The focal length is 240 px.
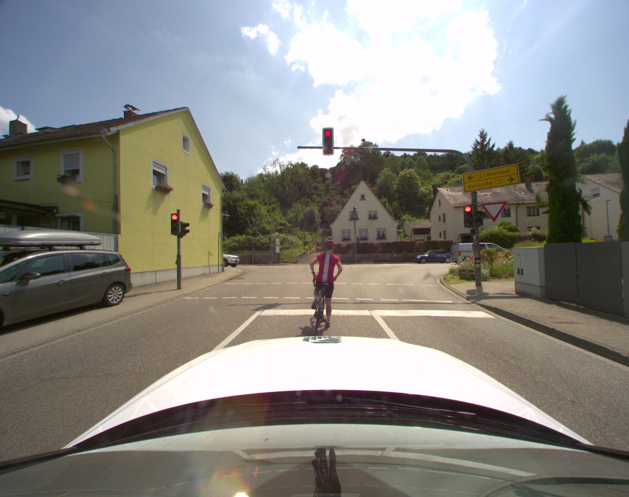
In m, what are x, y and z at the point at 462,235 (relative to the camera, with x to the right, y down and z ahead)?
(20.28, -1.66, 33.31)

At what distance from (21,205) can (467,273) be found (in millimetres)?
18202

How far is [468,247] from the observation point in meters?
20.9

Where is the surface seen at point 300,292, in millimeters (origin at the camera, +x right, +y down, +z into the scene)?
(-661, 1559, 8227)

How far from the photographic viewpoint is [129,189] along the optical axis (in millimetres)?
9879

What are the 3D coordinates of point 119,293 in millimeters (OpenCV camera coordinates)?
(-5967, 1367, 7053)

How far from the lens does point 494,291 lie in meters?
7.69

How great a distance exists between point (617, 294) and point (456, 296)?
3.23m

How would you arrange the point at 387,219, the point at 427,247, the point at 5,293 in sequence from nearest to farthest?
the point at 5,293 < the point at 427,247 < the point at 387,219

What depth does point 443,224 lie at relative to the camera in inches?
1479

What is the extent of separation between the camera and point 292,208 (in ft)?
206

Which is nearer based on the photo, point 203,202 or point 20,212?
point 20,212

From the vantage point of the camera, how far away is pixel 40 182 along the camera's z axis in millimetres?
10269

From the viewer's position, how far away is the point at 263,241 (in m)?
33.3

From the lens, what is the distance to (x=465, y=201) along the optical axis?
33925 millimetres

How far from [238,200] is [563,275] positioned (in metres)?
42.9

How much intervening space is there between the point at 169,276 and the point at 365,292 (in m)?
10.0

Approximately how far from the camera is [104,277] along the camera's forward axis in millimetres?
6527

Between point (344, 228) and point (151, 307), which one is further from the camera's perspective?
point (344, 228)

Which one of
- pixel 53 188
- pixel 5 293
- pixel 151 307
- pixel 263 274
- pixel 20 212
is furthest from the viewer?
pixel 263 274

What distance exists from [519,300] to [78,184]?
16140 mm

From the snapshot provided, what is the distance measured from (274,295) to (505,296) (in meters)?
6.90
